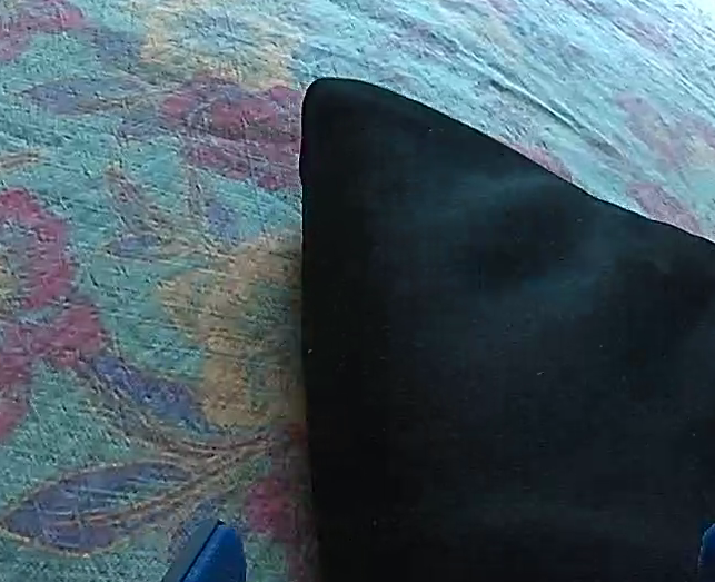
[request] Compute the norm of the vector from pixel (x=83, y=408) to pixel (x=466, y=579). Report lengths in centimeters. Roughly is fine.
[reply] 10 cm
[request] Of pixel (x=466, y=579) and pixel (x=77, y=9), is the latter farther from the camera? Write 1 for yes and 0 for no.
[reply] 1
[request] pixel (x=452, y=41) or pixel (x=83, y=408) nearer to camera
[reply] pixel (x=83, y=408)
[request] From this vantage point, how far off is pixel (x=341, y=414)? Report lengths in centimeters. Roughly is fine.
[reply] 18 cm
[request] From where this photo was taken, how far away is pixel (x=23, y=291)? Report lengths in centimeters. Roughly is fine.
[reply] 17 cm
